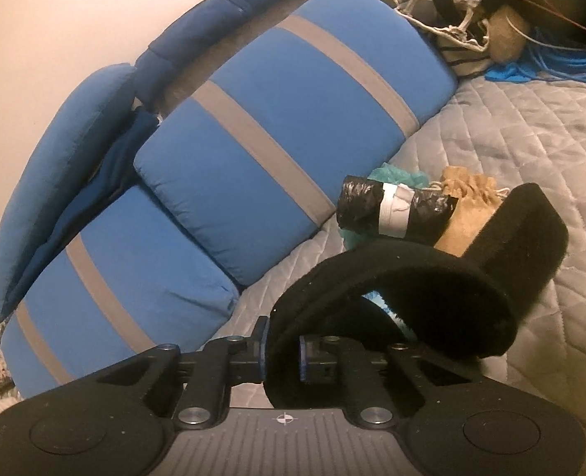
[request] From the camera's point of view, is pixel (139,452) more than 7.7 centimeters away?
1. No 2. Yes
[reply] 1.
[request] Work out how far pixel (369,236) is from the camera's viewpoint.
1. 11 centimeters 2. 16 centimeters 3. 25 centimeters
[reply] 3.
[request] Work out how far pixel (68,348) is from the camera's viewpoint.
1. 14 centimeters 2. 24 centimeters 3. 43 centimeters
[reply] 3.
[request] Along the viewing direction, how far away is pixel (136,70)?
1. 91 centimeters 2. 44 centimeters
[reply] 2.
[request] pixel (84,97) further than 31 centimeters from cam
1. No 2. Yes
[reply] 2.
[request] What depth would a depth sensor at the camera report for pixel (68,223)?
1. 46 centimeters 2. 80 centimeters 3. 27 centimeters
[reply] 1.
